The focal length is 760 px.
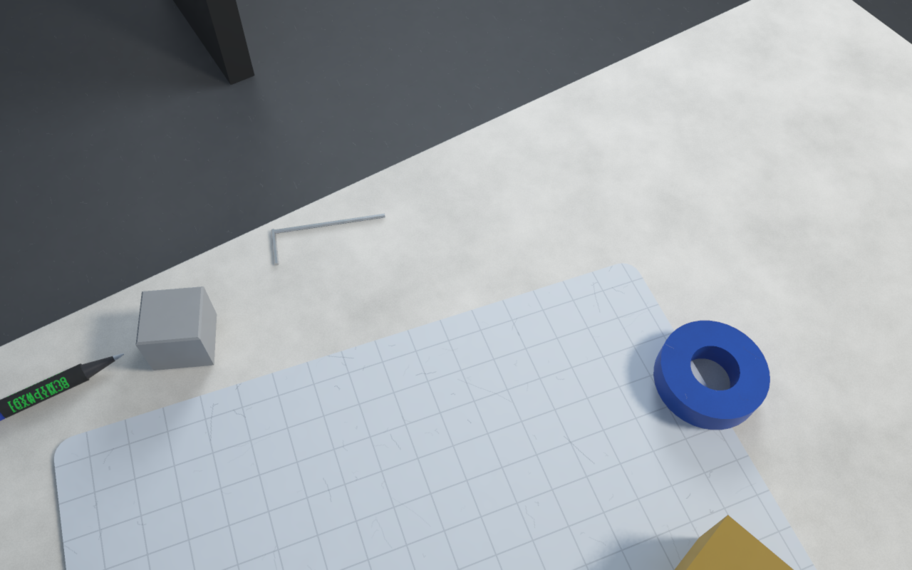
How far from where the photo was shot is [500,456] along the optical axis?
0.47 metres

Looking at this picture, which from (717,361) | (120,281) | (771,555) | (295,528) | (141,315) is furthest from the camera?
(120,281)

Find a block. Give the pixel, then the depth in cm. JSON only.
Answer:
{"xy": [177, 328], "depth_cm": 47.3}

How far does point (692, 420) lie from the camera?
0.49 meters

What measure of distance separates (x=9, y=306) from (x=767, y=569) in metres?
1.48

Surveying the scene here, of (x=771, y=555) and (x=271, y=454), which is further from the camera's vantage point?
(x=271, y=454)

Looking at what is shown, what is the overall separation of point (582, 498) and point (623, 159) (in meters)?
0.28

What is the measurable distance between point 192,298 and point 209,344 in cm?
3.3

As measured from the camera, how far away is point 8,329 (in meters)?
1.43

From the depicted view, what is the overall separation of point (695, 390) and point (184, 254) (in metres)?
1.27

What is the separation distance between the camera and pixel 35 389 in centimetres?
47.7

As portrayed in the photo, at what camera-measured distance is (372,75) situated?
1.82m

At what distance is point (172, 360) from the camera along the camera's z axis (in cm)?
48.9

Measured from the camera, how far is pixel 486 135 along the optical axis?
620 millimetres

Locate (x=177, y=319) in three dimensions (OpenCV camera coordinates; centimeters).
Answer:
(-17.5, 2.2, 47.6)

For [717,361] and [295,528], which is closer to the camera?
[295,528]

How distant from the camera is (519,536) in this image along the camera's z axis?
44.9 cm

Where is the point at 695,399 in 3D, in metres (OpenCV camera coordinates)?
(0.151, 0.072, 0.479)
